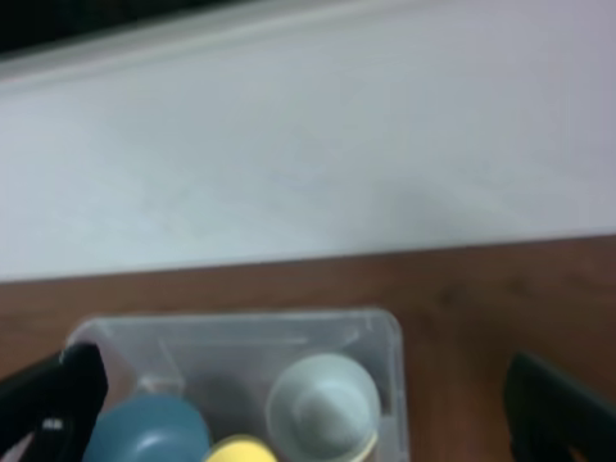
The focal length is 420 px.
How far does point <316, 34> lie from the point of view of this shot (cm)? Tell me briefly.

In this image, the depth of point <316, 34> is roughly 42.6 centimetres.

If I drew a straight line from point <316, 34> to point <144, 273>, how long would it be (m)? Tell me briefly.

The Euclidean distance from point <316, 34> to point <144, 273> measures 0.528 metres.

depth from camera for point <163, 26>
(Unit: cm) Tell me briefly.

The depth of point <163, 26> is 48.0 centimetres.

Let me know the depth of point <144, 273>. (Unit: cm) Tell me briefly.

The estimated depth of point <144, 273> from the camera is 75.1 centimetres.

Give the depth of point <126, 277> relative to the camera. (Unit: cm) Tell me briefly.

The estimated depth of point <126, 277> from the camera is 75.7 centimetres.

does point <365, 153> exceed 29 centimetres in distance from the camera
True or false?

true

